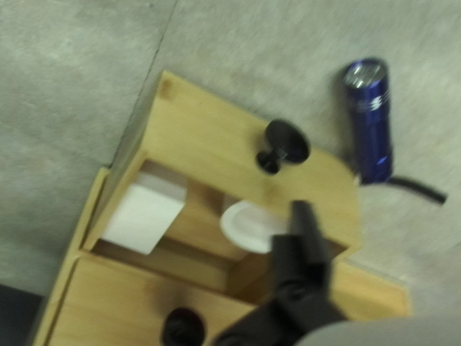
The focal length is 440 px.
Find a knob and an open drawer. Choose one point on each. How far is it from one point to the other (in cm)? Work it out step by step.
Knob: pixel (286, 142), depth ≈ 25.6 cm
Open drawer: pixel (207, 136), depth ≈ 26.1 cm
Offset in the image plane ≈ 4.6 cm
Depth offset = 26.1 − 25.6 = 0.5 cm
Distance = √(offset in the image plane² + depth offset²) = √(4.6² + 0.5²) = 4.6 cm
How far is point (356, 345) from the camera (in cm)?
7.6
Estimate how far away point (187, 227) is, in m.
0.393
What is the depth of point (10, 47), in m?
0.278
